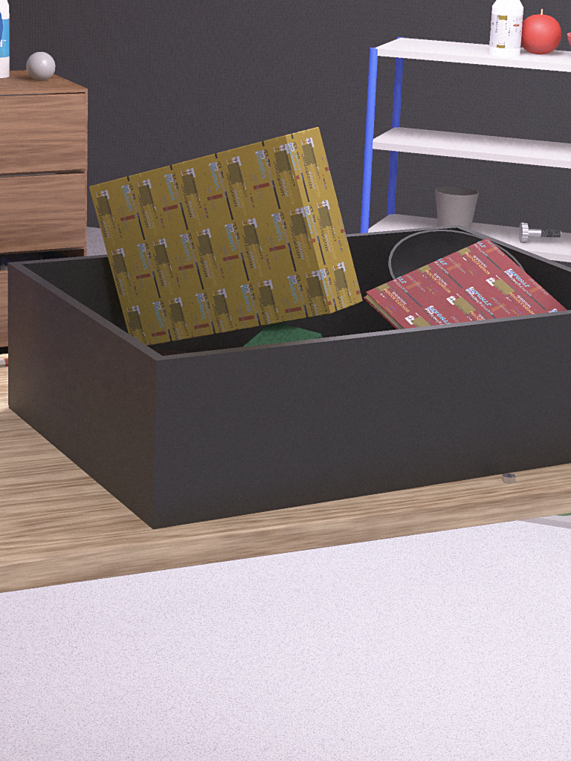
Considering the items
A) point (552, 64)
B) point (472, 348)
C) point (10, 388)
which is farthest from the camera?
point (552, 64)

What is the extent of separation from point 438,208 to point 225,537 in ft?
6.294

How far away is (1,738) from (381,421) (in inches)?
44.14

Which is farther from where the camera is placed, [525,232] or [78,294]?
[525,232]

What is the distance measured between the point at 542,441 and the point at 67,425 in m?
0.506

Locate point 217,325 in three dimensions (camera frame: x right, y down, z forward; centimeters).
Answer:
(-7.4, -6.0, 202.7)

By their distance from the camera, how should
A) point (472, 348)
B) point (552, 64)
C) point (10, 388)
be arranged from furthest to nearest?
point (552, 64)
point (10, 388)
point (472, 348)

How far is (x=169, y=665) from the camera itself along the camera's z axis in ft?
9.883

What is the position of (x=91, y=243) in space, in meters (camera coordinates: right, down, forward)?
(-0.599, -0.423, 5.767)

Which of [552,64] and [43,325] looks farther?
[552,64]

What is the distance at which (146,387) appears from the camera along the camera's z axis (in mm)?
1778

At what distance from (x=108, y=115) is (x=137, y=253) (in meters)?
3.861

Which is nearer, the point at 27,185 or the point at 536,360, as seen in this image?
the point at 536,360

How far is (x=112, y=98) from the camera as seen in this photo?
583.2 centimetres

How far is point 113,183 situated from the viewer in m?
2.069

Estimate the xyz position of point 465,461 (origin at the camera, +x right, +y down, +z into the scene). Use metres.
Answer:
(0.189, 0.084, 1.959)

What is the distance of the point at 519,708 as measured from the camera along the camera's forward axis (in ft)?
9.569

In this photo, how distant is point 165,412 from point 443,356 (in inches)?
12.26

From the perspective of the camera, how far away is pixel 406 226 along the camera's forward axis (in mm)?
3683

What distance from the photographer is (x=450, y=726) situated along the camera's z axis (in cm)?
285.1

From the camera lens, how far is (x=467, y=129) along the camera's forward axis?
5.492 meters

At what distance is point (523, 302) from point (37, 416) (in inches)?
21.95

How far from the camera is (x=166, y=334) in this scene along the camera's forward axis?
207.8cm
